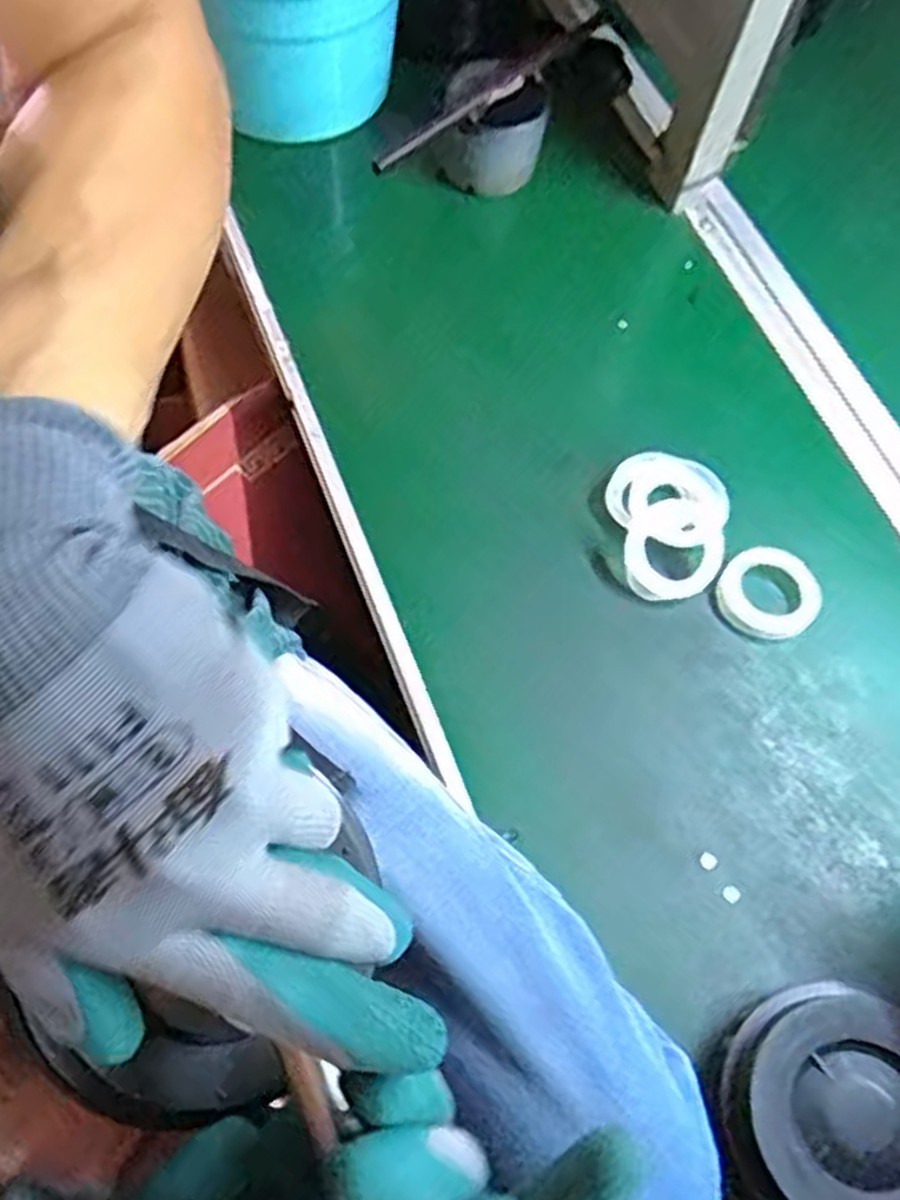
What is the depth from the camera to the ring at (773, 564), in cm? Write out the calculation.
Edge pixels: (713, 594), (822, 594)
Real size across the line of sight ≈ 6.6 cm
Size in pixels = 822 − 713 = 109 px
Focal length ≈ 900 px
Distance from the camera = focal length × real size / size in pixels = 900 × 6.6 / 109 = 54.5 cm
